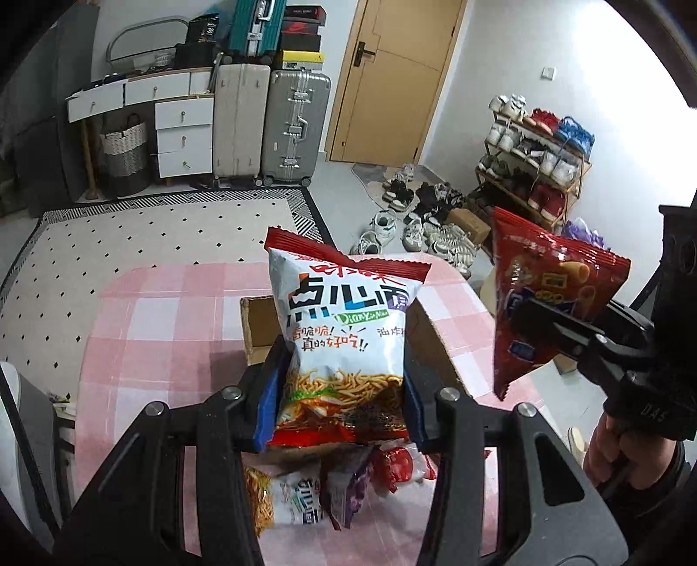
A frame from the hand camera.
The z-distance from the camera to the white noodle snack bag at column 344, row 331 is ten centimetres.
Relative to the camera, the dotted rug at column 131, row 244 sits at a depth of one hundred twenty-seven centimetres.
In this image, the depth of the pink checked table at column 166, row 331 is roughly forty-one centimetres.
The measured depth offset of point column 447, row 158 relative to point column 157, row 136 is one hundred twenty-five centimetres.
